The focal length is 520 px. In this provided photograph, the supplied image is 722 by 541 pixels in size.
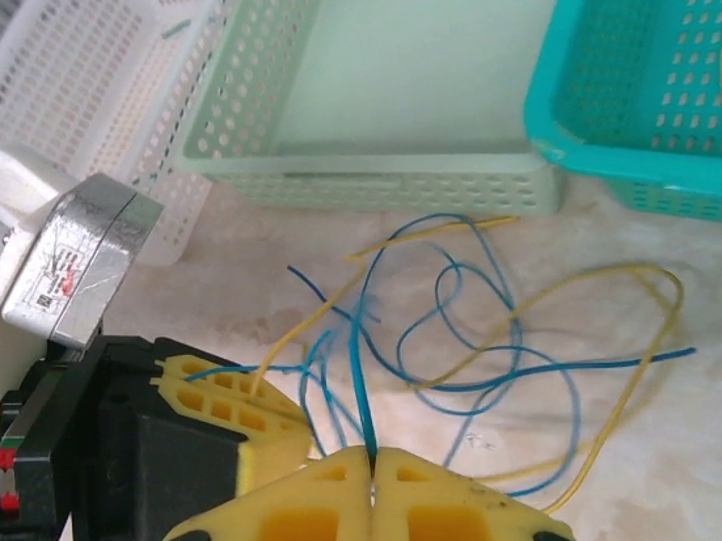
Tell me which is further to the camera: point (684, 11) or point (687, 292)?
point (684, 11)

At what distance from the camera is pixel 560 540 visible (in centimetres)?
6.0

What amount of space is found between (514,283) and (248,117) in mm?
246

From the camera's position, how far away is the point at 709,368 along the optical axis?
0.831ft

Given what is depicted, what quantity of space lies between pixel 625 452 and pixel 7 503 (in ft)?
0.851

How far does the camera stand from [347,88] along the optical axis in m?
0.427

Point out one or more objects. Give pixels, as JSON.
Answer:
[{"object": "blue cable", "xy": [361, 380]}]

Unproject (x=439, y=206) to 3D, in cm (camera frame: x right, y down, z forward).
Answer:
(5.1, -4.2, 33.5)

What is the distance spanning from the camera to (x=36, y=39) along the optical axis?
0.503 m

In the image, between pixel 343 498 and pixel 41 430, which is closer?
pixel 343 498

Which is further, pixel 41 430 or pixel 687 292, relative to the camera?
pixel 687 292

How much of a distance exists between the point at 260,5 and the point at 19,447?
1.237 ft

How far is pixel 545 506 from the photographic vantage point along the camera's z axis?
0.261 m

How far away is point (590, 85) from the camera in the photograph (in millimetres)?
256

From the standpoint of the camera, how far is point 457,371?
30.6 centimetres

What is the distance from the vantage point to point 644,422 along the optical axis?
0.841 ft

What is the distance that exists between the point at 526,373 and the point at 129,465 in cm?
20.9

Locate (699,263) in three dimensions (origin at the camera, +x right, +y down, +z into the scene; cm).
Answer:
(18.3, -0.4, 27.3)
